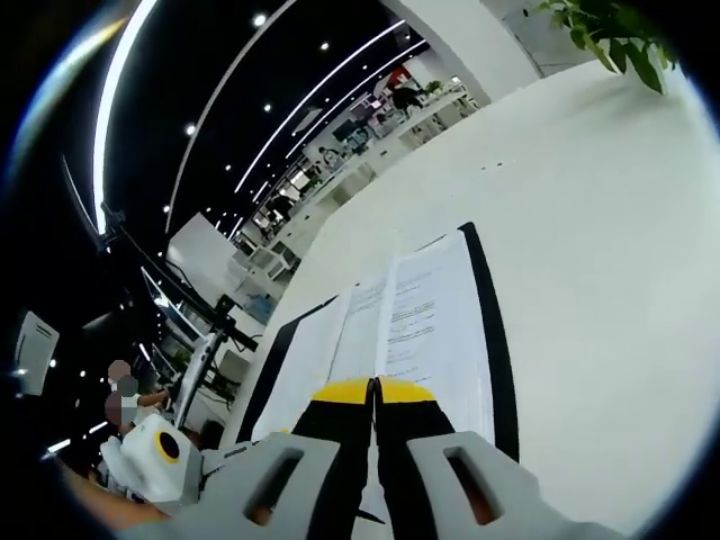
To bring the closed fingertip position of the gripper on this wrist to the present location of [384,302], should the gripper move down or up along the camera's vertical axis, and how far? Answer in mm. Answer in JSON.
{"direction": "up", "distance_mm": 29}

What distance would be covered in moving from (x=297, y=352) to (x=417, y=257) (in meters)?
0.262

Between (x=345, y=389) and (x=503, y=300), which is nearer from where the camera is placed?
(x=345, y=389)

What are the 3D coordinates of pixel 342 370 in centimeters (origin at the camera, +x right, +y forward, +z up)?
(-3.1, 26.0, -11.1)

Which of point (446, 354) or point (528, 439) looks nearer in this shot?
point (528, 439)

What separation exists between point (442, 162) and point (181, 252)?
466.5 cm

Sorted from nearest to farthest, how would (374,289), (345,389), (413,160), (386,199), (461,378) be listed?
(345,389) → (461,378) → (374,289) → (386,199) → (413,160)

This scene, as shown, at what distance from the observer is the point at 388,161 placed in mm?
2082

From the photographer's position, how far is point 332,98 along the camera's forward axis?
5.092 meters

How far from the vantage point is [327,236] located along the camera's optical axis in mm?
844

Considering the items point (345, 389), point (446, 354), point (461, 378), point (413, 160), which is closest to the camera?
point (345, 389)

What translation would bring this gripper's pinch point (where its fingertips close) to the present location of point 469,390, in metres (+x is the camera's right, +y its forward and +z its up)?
(0.066, 0.015, -0.018)

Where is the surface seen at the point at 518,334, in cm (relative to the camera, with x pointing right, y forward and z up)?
(11.3, 15.0, -4.5)

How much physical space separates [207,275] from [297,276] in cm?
390.1

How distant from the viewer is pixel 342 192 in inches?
122.78

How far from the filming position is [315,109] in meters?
5.188

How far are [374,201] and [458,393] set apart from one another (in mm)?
641

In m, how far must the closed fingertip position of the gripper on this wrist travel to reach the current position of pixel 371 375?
0.104

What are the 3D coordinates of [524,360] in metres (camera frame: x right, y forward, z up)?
(0.109, 0.133, -0.060)

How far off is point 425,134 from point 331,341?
4.588m

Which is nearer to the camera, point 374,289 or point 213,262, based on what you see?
point 374,289

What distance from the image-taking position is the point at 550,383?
10.8cm

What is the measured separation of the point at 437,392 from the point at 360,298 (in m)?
0.198

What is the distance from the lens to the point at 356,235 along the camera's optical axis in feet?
1.989

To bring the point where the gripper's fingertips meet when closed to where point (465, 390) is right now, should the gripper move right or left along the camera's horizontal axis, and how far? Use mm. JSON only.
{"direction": "right", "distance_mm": 63}

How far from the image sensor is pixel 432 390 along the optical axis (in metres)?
0.163

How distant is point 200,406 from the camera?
1.147 metres
